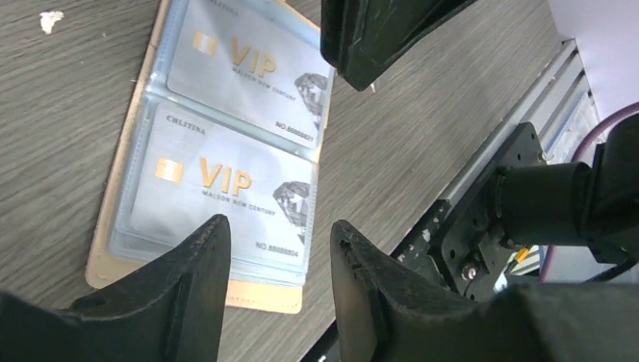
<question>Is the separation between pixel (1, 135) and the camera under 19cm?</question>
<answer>yes</answer>
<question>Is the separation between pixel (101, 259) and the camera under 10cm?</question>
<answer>no</answer>
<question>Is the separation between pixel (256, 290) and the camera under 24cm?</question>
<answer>yes</answer>
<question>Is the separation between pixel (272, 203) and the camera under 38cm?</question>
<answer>yes</answer>
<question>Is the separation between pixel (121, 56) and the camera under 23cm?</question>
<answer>yes</answer>
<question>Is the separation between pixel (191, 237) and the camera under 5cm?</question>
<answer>no</answer>
